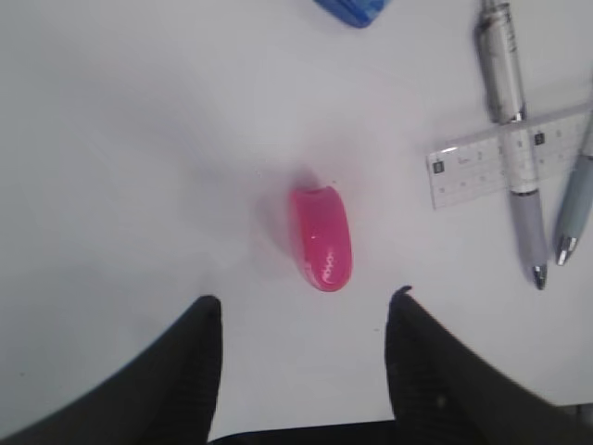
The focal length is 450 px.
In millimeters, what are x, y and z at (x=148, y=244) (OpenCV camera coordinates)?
(-62, 15, 190)

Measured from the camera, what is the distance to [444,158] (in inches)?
8.08

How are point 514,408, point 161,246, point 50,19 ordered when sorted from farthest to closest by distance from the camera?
point 161,246, point 50,19, point 514,408

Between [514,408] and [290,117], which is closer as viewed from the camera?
[514,408]

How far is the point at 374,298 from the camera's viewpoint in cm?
22.0

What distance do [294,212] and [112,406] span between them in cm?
11.7

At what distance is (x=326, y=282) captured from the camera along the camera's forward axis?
16.9 cm

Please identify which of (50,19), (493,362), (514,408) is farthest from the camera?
(493,362)

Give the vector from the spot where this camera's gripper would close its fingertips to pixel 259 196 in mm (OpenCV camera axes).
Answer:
(-18, -36, 75)

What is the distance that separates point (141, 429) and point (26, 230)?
0.143 meters

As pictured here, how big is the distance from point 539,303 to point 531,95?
10.8cm

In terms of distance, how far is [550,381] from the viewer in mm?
258

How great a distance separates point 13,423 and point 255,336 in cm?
10.9

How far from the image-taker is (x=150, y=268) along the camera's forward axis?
0.633ft

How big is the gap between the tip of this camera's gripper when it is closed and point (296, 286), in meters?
0.089

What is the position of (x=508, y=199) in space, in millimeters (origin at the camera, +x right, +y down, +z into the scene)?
(102, -4, 222)

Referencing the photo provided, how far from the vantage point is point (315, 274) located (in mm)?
169

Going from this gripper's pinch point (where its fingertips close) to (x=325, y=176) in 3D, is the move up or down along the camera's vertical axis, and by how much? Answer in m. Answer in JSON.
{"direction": "up", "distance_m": 0.045}

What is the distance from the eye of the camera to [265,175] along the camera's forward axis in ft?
0.635

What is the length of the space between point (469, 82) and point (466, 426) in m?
0.168

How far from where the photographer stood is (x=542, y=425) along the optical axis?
2.58 inches

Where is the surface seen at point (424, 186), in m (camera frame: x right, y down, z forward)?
(0.059, -0.009, 0.212)

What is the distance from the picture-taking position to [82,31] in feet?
0.545

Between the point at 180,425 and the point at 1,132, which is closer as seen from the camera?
the point at 180,425

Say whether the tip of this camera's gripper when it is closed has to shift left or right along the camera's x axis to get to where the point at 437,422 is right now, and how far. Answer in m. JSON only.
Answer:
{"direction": "right", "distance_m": 0.023}

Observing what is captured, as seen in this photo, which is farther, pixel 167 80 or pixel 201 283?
pixel 201 283

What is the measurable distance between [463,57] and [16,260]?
0.203 m
